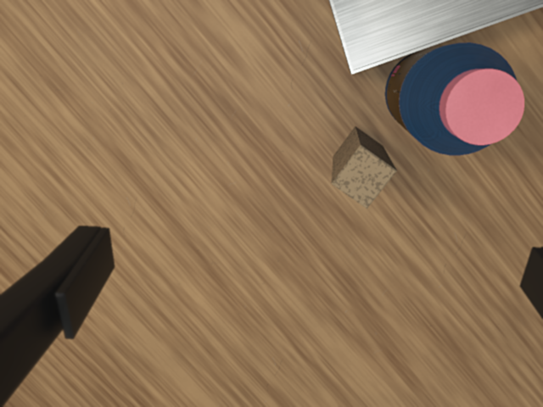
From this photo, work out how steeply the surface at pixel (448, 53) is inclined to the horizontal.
Approximately 63°.
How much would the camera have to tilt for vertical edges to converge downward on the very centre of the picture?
Approximately 17°.
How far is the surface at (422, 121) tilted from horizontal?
Approximately 63°.
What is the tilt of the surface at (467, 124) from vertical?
Approximately 90°.
